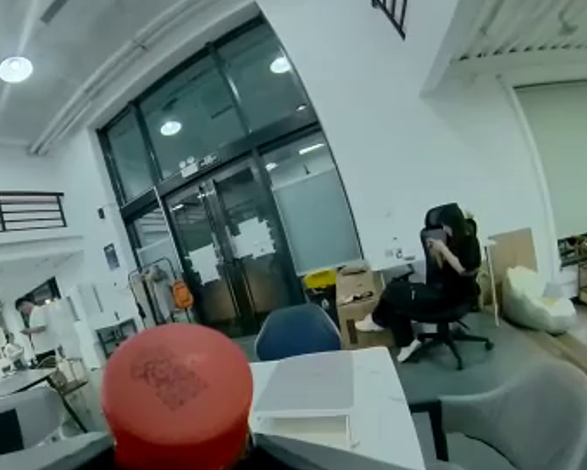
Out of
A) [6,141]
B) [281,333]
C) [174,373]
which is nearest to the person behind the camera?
[174,373]

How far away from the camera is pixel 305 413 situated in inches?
15.82

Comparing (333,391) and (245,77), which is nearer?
(333,391)

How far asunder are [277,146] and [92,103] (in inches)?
125.36

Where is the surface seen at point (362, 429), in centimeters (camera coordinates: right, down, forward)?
(15.8, 34.7, 43.0)

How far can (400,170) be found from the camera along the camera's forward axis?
3096 mm

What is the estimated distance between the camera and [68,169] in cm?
377.9

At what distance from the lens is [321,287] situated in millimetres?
3218

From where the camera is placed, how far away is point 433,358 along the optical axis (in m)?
1.979

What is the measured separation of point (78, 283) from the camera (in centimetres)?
384.2

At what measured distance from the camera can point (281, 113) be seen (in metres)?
3.549

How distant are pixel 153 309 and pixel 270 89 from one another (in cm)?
384.9

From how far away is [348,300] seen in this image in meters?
2.580

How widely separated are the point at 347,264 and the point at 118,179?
397.2cm

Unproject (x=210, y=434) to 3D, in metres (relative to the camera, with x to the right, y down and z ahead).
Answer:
(-0.028, 0.079, 0.081)

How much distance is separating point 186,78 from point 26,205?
135.58 inches

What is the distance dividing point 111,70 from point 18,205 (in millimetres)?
2739

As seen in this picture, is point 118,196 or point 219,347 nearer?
point 219,347

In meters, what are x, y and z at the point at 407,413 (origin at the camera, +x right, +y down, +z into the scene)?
(0.250, 0.322, 0.455)

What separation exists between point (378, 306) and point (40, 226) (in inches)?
203.46

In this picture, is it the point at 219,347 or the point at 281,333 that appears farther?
the point at 281,333

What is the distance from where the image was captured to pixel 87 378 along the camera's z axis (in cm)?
175.6

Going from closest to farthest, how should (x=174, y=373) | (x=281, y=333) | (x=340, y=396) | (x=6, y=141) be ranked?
1. (x=174, y=373)
2. (x=340, y=396)
3. (x=281, y=333)
4. (x=6, y=141)
